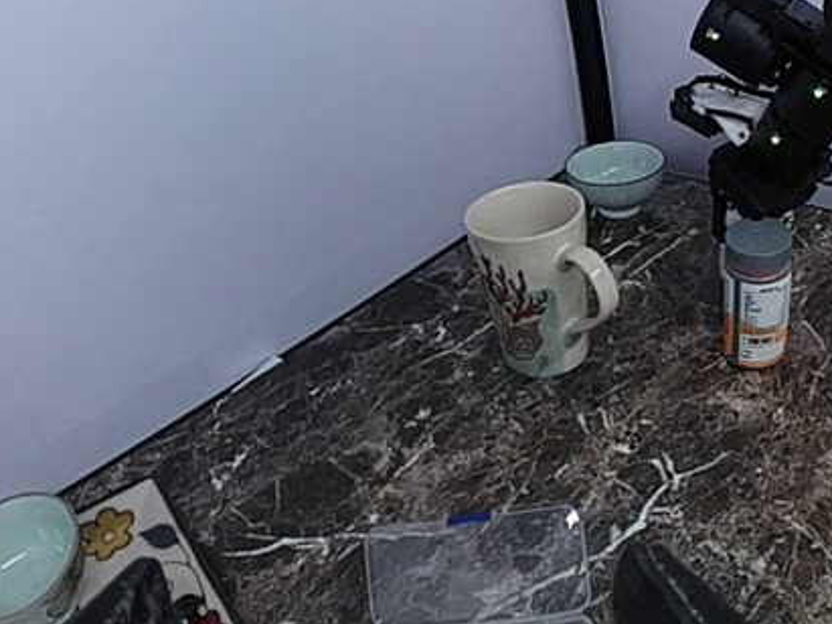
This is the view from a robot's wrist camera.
### Someone told to hand over the right one of the small bottle at (756, 246) and the coral-patterned mug at (539, 252), as seen in this photo, gives the small bottle at (756, 246). Was that wrong?
no

### Wedging a spacer between the small bottle at (756, 246) and the coral-patterned mug at (539, 252), should it be placed just right or left of the small bottle at (756, 246) in the image?
left

